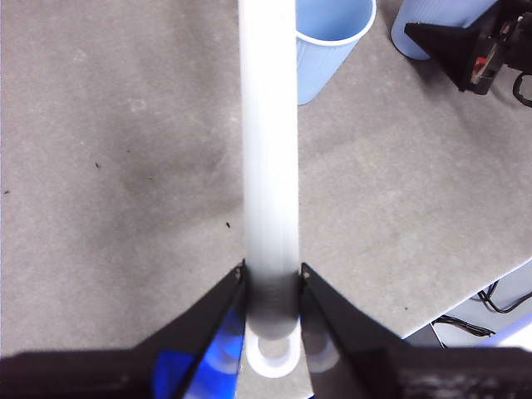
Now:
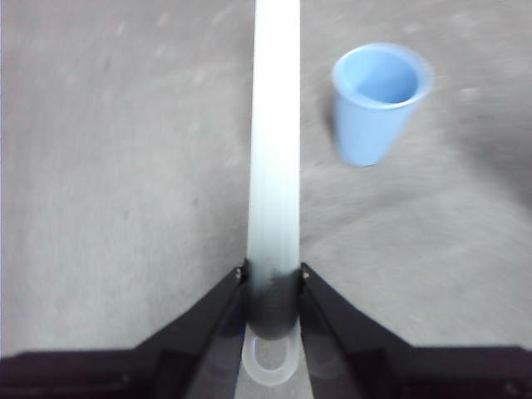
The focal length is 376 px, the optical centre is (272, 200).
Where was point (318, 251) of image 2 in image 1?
hidden
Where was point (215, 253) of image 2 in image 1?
[136, 225]
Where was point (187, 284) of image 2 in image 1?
[106, 268]
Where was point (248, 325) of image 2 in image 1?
moved
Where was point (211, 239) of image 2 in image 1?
[128, 209]
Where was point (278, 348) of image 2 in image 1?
moved
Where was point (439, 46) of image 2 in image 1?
out of view
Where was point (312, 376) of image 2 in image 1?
on the gripper
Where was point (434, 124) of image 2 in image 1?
[370, 48]
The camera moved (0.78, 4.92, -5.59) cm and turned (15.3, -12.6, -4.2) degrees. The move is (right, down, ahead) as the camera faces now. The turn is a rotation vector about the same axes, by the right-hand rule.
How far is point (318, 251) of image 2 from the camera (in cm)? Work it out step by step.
In image 1: hidden, so can't triangulate
Depth ≈ 37.6 cm
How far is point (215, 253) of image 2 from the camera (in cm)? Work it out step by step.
In image 1: (136, 225)
Lens distortion: small
Corrected for the turn = (136, 225) rotated by (-15.3, 12.6, 4.2) degrees = (215, 319)
Disparity in y = 319 − 253 = 66 px
Pixels from centre = 319 − 200 = 119 px
Depth = (focal length × move down − pixels from centre × move ahead) / disparity = (376 × 4.92 − 119 × (-5.59)) / 66 = (1849.92 − (-665.21)) / 66 = 2515.13 / 66 = 38.1 cm
